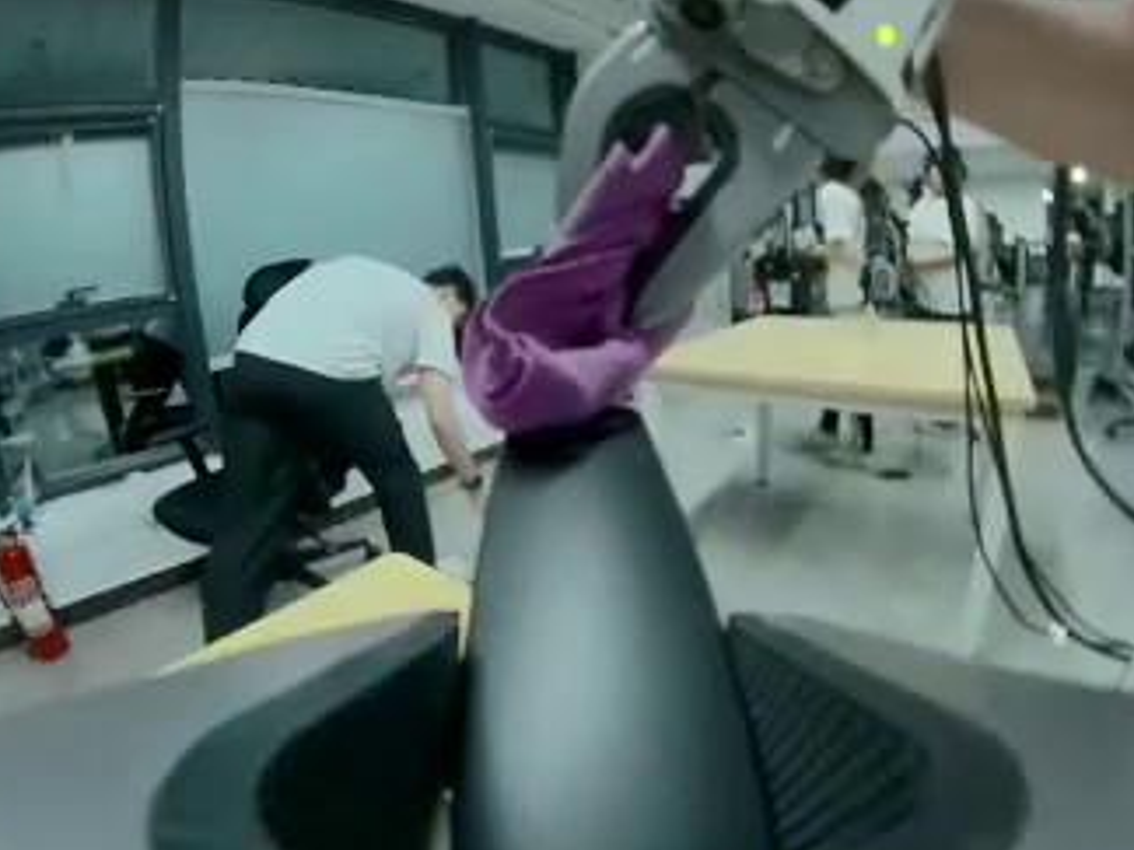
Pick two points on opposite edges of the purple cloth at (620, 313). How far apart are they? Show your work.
Actual span ≈ 5.8 cm
Edges: (546, 250), (661, 348)
Apparent span = √((661 − 546)² + (348 − 250)²) = 151 px
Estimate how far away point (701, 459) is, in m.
2.749
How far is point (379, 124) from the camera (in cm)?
253.7
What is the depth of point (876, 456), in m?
2.538
